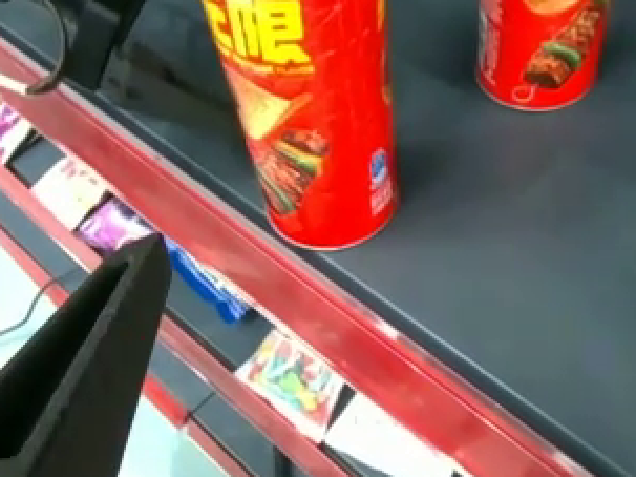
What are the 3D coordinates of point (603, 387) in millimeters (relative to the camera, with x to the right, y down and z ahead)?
(115, 60, 269)

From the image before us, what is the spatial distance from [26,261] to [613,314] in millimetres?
1385

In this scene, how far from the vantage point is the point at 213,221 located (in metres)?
0.366

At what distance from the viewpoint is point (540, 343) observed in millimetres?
285

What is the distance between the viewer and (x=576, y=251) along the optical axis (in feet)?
1.025

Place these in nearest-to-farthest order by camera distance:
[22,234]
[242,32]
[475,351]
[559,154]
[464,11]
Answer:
[242,32], [475,351], [559,154], [464,11], [22,234]

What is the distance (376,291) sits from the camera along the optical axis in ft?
1.027

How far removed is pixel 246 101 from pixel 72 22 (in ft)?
0.385

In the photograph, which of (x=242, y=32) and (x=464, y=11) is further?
(x=464, y=11)

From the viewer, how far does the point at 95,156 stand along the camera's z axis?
1.422 feet

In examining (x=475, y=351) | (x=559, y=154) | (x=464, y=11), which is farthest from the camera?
(x=464, y=11)

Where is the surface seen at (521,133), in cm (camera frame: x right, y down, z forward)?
(10.8, -5.5, 36.3)

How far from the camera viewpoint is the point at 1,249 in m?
1.588

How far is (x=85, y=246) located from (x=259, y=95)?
2.354 feet

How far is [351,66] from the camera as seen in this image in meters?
0.253

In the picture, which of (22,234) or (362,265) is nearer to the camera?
(362,265)

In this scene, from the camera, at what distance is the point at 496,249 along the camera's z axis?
319 millimetres

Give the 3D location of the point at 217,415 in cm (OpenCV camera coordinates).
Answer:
(-17.3, 30.6, 119.5)

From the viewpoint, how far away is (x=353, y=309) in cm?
31.2

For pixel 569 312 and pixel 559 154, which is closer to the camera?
pixel 569 312

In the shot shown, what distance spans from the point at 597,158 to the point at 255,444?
92.7 centimetres

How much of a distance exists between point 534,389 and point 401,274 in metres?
0.080

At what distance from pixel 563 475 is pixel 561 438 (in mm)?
15
